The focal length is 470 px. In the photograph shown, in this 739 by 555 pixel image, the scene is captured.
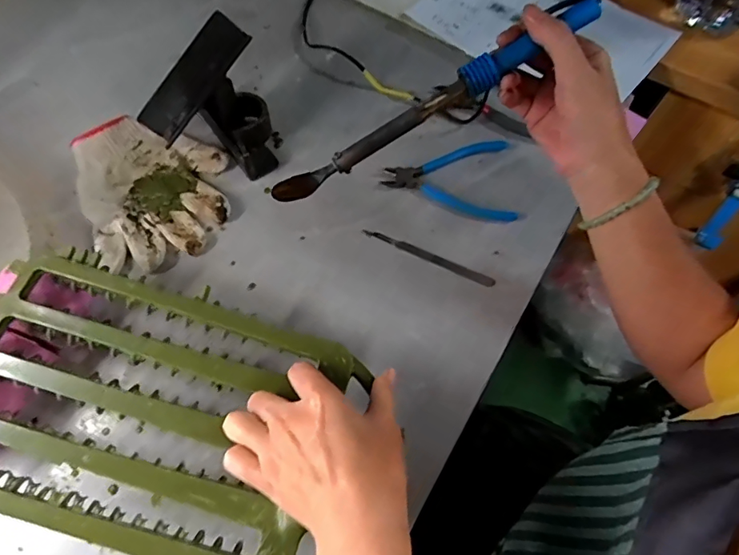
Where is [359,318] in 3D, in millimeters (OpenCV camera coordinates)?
(-9, 39, 450)

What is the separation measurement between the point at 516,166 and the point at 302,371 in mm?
348

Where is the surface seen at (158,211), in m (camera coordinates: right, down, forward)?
(-0.220, -0.070, 0.495)

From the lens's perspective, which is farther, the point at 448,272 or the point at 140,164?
the point at 140,164

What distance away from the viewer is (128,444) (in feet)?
1.348

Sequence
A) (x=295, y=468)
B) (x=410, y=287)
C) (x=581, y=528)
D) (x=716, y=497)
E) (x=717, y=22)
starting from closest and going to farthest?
(x=716, y=497)
(x=295, y=468)
(x=581, y=528)
(x=410, y=287)
(x=717, y=22)

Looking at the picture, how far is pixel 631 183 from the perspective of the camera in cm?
36.4

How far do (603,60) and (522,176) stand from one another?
0.602 feet

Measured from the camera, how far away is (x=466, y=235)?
1.633ft

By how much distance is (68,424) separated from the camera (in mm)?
415

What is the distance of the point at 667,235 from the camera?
1.261 feet

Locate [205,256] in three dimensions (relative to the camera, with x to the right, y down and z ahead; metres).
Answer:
(-0.166, -0.021, 0.478)

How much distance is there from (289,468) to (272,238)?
25.6cm

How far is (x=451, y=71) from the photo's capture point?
599 mm

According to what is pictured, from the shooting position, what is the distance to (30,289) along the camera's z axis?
0.383 meters

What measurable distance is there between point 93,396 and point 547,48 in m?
0.427

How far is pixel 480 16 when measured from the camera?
0.645 m

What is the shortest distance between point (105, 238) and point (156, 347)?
174 millimetres

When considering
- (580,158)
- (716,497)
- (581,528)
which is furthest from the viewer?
(580,158)

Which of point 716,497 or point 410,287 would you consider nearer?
point 716,497

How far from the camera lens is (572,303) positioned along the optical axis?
95.9 centimetres

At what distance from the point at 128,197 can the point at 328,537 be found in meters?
0.405

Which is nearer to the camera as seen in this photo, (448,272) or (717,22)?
(448,272)
